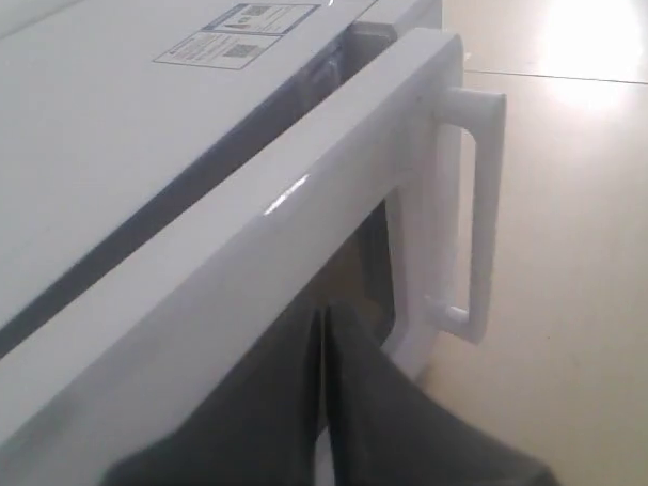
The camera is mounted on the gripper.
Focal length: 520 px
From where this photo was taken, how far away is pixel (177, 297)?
~0.165 m

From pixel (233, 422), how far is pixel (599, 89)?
~0.703 m

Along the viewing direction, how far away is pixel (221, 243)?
~0.177 m

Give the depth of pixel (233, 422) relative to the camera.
~0.068 m

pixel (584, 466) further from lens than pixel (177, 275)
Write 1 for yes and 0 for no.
1

